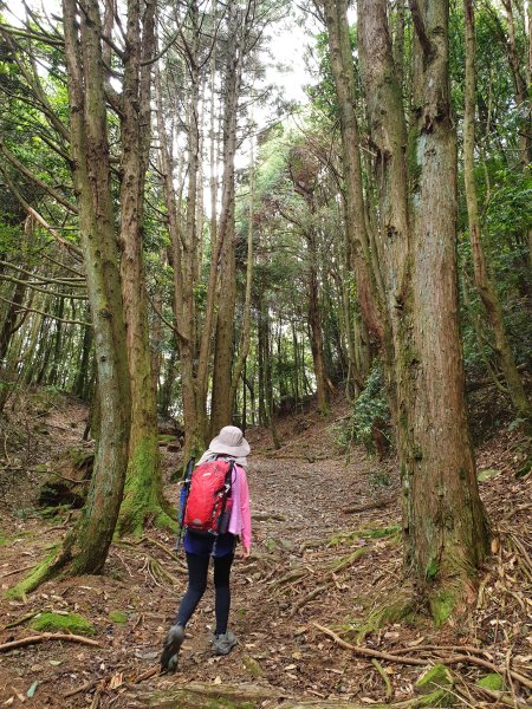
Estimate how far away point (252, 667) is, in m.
3.359
